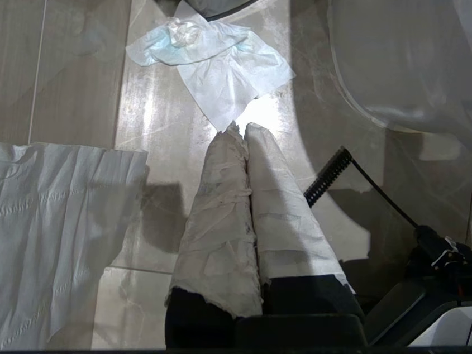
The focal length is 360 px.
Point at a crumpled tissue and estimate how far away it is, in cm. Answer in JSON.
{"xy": [213, 67], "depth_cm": 60.8}
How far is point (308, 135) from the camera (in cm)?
61.6
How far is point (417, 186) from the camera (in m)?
0.611
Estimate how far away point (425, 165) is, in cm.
61.2
